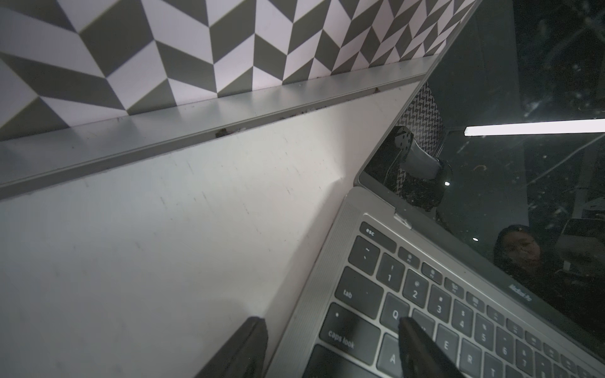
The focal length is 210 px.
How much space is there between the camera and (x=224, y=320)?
0.10 m

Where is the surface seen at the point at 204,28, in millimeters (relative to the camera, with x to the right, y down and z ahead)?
(-57, -84, 114)

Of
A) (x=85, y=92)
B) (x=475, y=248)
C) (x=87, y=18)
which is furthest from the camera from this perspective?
(x=475, y=248)

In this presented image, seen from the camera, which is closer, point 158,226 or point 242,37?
point 158,226

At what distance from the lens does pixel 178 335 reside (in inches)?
3.57

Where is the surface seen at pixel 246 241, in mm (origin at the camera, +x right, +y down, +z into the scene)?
(-34, 24, 114)

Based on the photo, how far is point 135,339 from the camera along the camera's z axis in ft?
0.28

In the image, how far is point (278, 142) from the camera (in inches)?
5.54

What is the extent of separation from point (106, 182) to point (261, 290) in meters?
0.09

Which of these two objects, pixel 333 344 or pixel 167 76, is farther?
pixel 167 76

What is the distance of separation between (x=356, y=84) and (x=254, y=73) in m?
0.10

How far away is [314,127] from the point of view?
0.16 metres

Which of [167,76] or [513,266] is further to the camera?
[513,266]

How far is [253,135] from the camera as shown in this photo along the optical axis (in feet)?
0.45

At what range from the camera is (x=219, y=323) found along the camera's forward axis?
9.7cm

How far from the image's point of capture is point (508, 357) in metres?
0.14

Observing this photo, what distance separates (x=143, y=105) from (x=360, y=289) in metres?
0.17

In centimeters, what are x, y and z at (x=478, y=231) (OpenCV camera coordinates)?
(12.3, 2.5, 15.3)

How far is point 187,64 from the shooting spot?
124 millimetres

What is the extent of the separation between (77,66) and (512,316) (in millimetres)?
299

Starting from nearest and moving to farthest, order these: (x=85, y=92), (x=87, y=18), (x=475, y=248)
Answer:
(x=87, y=18)
(x=85, y=92)
(x=475, y=248)

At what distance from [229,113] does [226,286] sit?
0.11 m

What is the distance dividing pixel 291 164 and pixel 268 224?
0.04m
